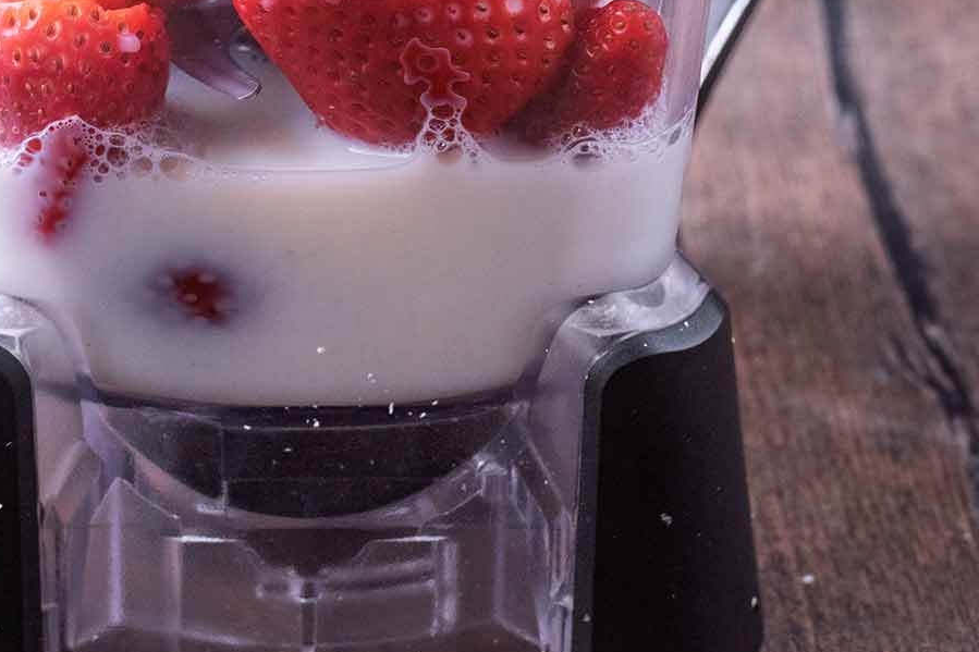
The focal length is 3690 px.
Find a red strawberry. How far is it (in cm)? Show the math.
Location: (407, 12)
Opposite edges: (235, 0), (568, 24)
Size in pixels = sqrt((568 - 235)^2 + (24 - 0)^2) = 334 px
Real size: about 4.9 cm
Distance from the camera = focal length * real size / size in pixels = 3690 * 4.9 / 334 = 54.1 cm
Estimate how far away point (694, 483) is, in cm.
57.2
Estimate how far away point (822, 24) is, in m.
0.797
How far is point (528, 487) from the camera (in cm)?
58.7
